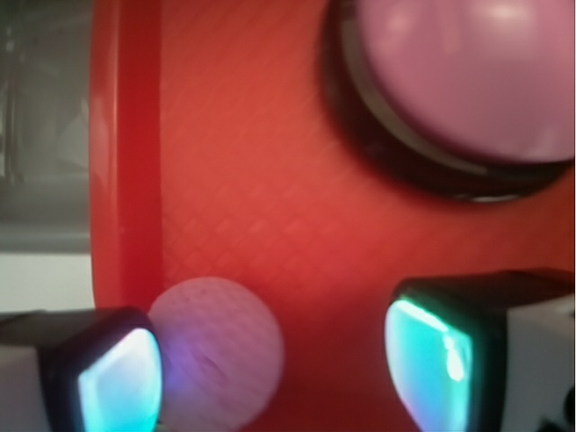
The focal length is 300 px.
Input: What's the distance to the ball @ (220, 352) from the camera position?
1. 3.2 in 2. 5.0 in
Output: 1. 3.2 in
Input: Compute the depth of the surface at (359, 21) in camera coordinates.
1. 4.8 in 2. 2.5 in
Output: 2. 2.5 in
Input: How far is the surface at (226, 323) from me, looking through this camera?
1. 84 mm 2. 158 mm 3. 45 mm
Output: 1. 84 mm
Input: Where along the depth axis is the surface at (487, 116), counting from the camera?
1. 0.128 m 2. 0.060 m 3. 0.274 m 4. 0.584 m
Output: 2. 0.060 m
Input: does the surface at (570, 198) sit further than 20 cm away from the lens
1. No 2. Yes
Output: 1. No
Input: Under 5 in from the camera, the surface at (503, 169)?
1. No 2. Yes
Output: 2. Yes
